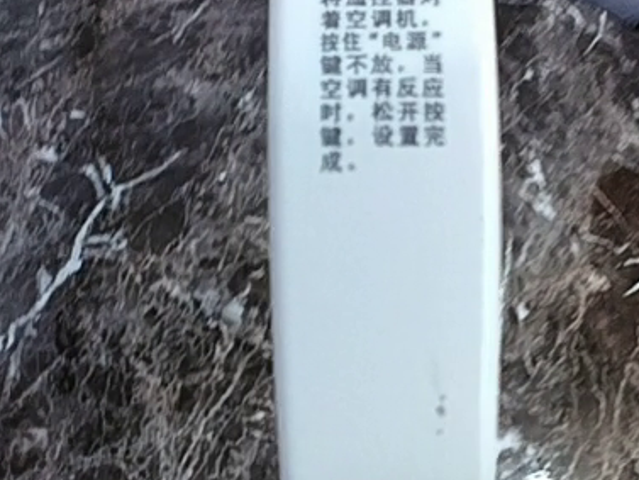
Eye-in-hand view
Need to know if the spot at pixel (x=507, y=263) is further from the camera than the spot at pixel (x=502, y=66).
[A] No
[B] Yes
[A] No

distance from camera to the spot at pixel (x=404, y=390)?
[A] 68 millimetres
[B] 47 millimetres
[A] 68 millimetres

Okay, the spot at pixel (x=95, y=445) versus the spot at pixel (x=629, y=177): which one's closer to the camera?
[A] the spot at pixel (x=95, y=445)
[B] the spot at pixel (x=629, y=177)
[A] the spot at pixel (x=95, y=445)

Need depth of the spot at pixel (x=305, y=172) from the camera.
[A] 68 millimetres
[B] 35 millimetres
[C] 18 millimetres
[A] 68 millimetres

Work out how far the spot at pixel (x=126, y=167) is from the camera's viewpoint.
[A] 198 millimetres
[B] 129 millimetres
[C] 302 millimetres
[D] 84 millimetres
[C] 302 millimetres

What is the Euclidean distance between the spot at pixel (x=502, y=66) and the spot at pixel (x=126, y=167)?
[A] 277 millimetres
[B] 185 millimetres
[A] 277 millimetres

